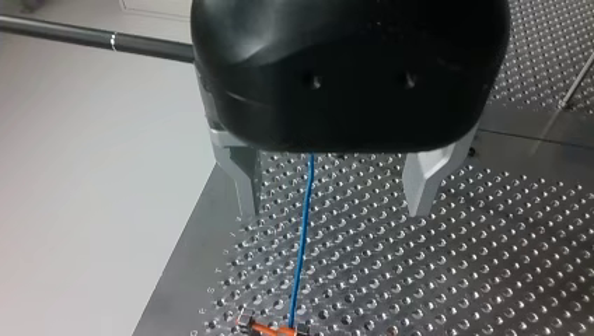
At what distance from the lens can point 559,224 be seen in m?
0.441

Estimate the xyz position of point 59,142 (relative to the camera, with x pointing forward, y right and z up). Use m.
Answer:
(1.557, -0.877, 0.129)

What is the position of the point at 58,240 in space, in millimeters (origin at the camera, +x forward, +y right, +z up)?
(1303, -738, -191)

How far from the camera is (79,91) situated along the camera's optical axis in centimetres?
173.0

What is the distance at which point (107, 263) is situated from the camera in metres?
1.270

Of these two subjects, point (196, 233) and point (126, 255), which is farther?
point (126, 255)

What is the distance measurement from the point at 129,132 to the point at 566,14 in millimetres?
1399

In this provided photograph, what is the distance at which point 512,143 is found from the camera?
51.6 centimetres

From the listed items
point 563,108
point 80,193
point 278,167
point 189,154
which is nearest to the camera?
point 278,167

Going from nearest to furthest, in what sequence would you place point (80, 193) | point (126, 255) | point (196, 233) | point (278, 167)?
point (196, 233) < point (278, 167) < point (126, 255) < point (80, 193)

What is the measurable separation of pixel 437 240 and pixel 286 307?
166 mm

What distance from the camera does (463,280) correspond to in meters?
0.398

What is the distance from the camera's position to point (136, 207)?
139.6 centimetres

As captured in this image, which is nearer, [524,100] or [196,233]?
[196,233]

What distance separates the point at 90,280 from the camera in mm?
1236

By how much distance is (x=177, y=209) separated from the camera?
1414 millimetres

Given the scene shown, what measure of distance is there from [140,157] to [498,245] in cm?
134.5

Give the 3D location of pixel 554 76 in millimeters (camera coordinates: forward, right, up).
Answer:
(607, 360, 144)

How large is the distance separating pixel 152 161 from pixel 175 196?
17.5 centimetres

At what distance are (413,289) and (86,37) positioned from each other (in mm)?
630

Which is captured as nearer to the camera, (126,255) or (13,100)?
(126,255)

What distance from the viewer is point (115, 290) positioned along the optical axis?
4.018 feet

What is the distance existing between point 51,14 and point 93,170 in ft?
3.067
